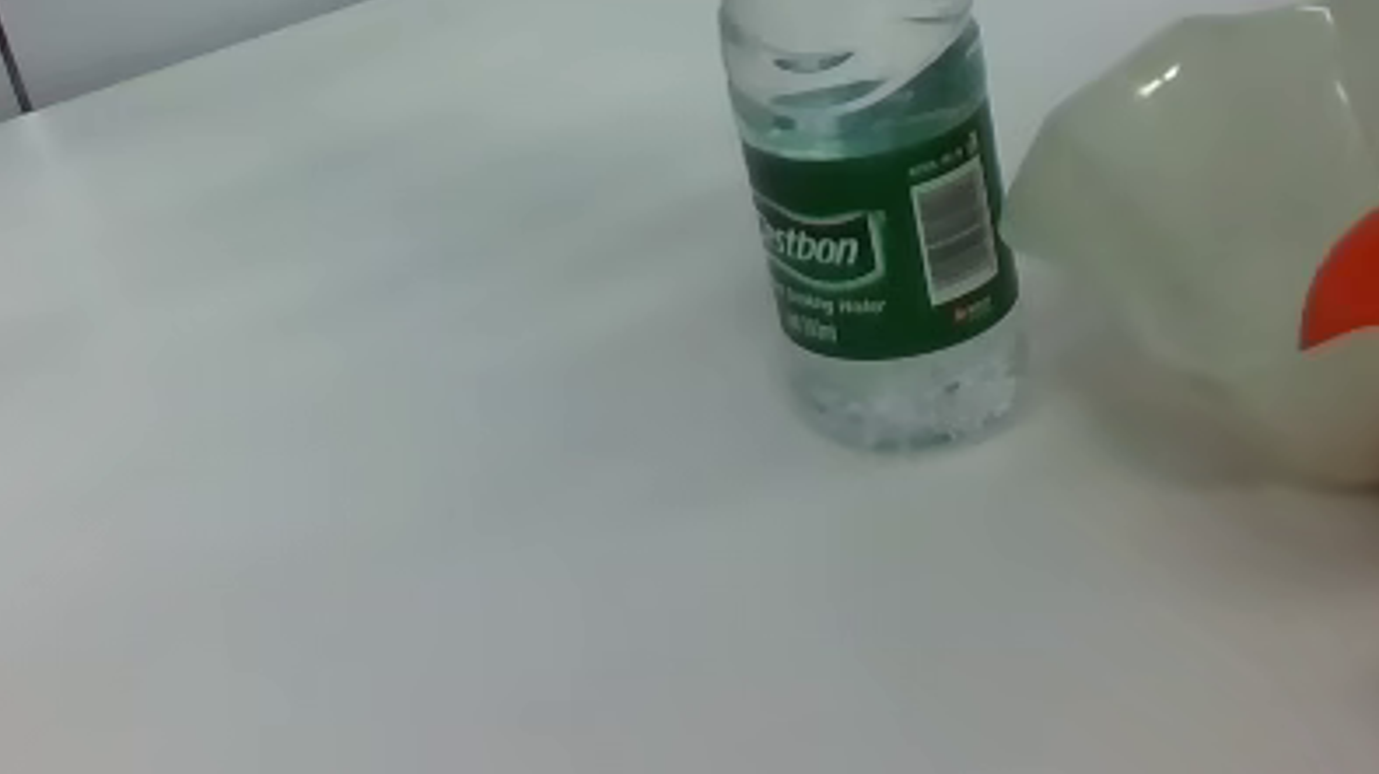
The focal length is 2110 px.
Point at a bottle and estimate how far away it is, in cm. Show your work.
Position in the image: (873, 145)
Opposite edges: (730, 101), (980, 51)
Size in the image = √((980 − 730)² + (101 − 51)²) = 255 px
Actual size ≈ 5.8 cm
Depth = focal length × actual size ÷ size in the image = 2110 × 5.8 ÷ 255 = 48.0 cm
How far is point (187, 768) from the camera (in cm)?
45.8
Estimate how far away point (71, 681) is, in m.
0.50
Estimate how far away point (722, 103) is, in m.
0.74
